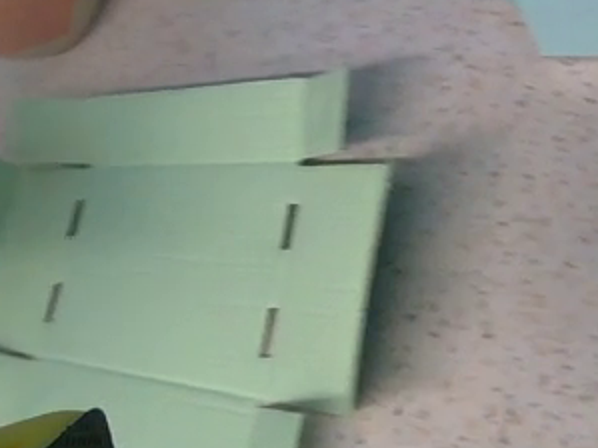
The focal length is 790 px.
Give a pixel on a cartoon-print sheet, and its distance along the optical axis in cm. not in the image
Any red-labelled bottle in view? no
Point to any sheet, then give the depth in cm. (191,269), 38 cm
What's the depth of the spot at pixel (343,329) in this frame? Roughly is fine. around 31 cm
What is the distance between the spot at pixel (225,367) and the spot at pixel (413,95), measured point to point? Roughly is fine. around 14 cm
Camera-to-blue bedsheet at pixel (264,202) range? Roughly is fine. no blue bedsheet visible
